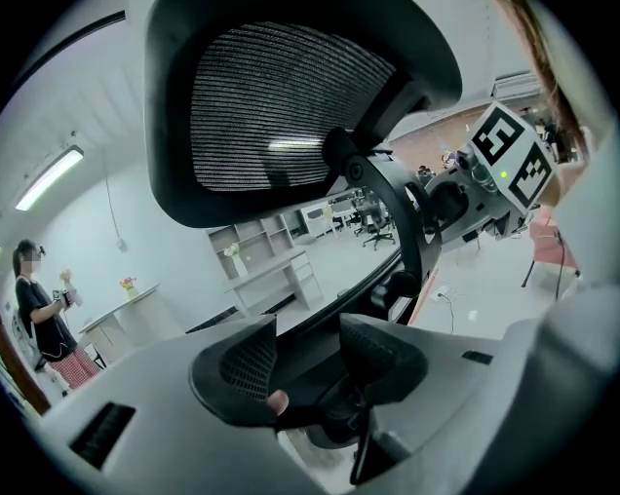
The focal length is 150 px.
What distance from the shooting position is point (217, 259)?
143.5cm

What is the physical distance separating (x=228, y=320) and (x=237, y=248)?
2.948ft

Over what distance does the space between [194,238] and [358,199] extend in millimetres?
2554

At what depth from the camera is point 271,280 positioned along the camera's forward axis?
70.81 inches

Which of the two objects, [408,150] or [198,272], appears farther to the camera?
[408,150]

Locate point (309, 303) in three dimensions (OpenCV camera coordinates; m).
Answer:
(-0.006, 0.693, 1.748)

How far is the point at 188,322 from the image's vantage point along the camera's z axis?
1.294m

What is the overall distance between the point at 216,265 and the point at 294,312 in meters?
1.090

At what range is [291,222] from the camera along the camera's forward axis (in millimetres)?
5142

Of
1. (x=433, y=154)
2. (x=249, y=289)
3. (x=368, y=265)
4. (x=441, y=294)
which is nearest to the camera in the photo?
(x=441, y=294)

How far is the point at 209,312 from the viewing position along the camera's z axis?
142.6 cm

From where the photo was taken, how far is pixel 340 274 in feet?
7.471

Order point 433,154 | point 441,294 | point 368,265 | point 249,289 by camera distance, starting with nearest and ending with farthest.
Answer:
point 441,294 → point 249,289 → point 368,265 → point 433,154

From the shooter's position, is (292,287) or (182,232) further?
(292,287)

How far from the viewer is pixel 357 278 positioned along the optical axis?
2.020 meters

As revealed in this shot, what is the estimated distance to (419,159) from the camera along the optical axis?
12.583 feet

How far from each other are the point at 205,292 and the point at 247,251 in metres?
0.674

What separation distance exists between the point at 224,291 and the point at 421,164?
618.0 cm

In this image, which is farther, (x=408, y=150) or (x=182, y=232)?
(x=408, y=150)

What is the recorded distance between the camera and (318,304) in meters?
1.792

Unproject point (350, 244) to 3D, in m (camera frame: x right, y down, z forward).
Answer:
(0.956, -0.080, 3.403)

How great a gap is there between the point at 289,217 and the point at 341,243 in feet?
7.369

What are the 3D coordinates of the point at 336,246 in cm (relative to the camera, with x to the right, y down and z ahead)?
(67.2, -3.7, 364.7)
